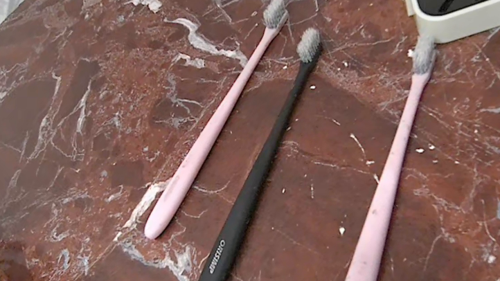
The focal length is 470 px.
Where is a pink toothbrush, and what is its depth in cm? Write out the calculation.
Location: (275, 12)
Edges: (149, 238), (283, 0)
Apparent size = √((283 - 149)² + (238 - 0)²) = 273 px
True size ≈ 18.2 cm
Distance = focal length · true size / apparent size = 470 · 18.2 / 273 = 31.3 cm
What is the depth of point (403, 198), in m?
0.24
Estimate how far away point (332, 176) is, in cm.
27.0
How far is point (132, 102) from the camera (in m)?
0.38
